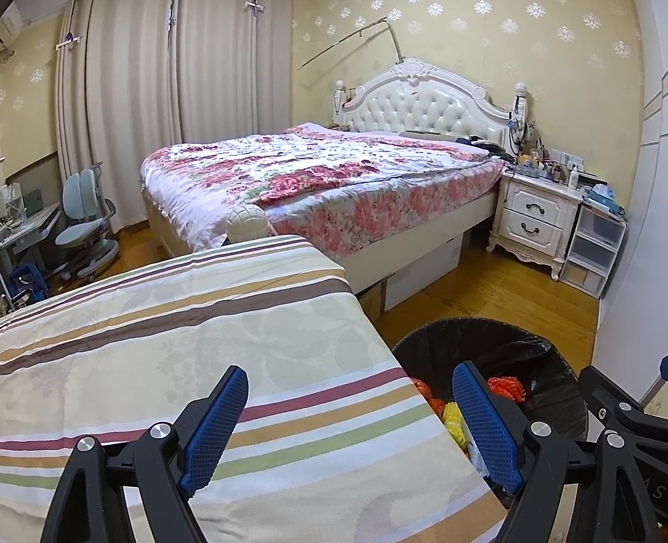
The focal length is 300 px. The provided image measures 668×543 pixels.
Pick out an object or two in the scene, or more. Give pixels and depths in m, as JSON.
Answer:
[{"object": "striped cloth", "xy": [162, 353], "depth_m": 0.247}, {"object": "bin", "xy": [529, 353], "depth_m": 0.333}]

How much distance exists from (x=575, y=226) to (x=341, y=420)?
1.813 m

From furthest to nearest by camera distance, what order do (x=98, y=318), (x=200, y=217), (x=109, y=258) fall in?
(x=109, y=258)
(x=200, y=217)
(x=98, y=318)

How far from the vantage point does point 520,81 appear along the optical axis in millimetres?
1460

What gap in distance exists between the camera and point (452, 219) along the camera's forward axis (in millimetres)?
1287

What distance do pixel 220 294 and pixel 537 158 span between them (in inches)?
79.84

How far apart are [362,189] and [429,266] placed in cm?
68.4

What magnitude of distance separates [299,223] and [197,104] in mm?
2449

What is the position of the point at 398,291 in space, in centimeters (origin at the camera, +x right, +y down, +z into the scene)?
(28.3, 8.7, 127.3)

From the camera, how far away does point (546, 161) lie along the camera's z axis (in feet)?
4.836

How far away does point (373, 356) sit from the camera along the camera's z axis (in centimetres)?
24.6

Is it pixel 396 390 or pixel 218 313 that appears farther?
pixel 218 313

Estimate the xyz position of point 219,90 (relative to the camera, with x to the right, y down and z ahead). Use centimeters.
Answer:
(-112.7, -176.5, 233.9)

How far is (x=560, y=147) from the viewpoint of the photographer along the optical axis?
145.1cm

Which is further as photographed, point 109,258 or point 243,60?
point 243,60

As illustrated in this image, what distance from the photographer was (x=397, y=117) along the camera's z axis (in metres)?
2.253

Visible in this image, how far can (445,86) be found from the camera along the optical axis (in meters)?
1.848

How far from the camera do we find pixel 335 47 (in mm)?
2477
